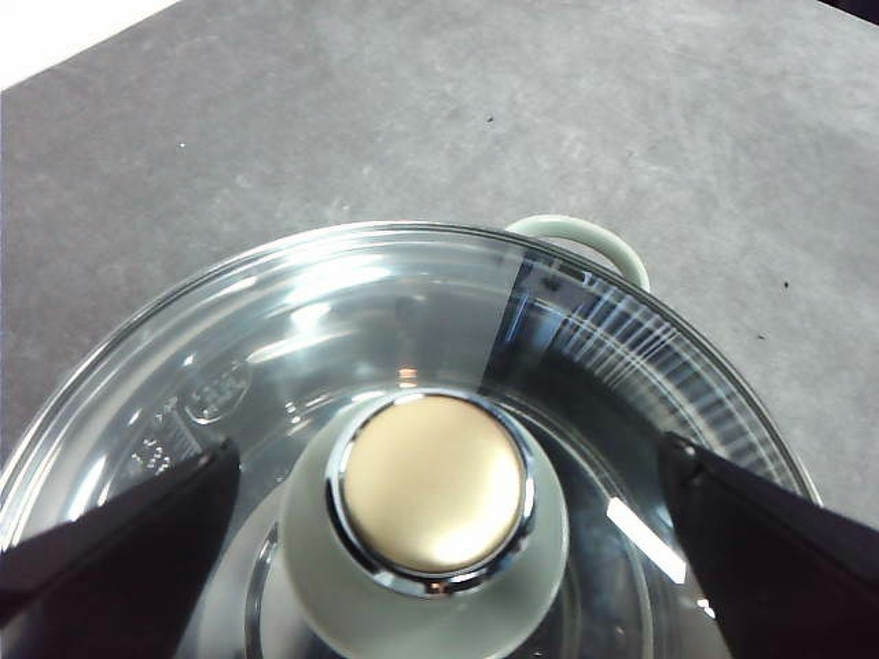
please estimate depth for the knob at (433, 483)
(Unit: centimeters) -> 13.5
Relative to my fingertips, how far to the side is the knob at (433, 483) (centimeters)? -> 0.3 left
